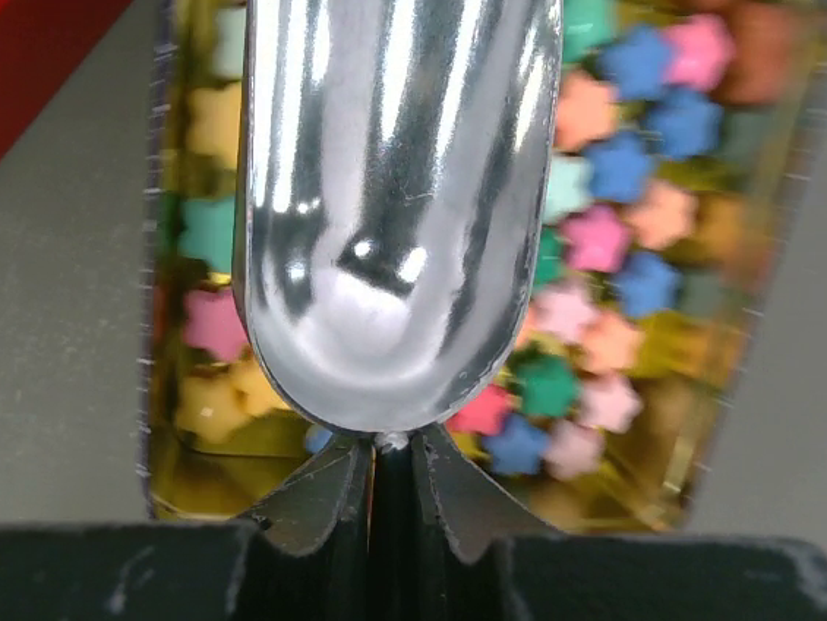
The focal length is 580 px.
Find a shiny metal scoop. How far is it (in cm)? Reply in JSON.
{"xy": [400, 100], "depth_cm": 9.9}
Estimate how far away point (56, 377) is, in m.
0.18
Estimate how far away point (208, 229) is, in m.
0.17
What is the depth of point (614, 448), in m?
0.23
